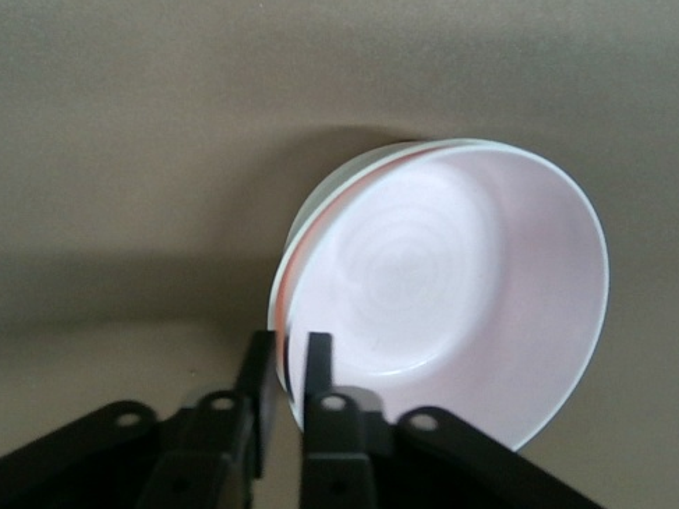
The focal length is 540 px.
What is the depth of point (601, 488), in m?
0.275
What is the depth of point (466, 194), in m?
0.199
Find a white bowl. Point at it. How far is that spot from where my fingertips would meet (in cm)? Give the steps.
Where the fingertips would meet: at (291, 386), depth: about 16.4 cm
White bowl: at (449, 262), depth: about 20.7 cm
Forward = object depth - fingertip depth = 20.7 - 16.4 = 4.3 cm
Right of the fingertips: about 5.8 cm
Down from the fingertips: about -3.1 cm
Distance = sqrt(forward^2 + right^2 + down^2) = sqrt(4.3^2 + 5.8^2 + (-3.1)^2) = 7.9 cm
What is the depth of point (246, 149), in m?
0.194
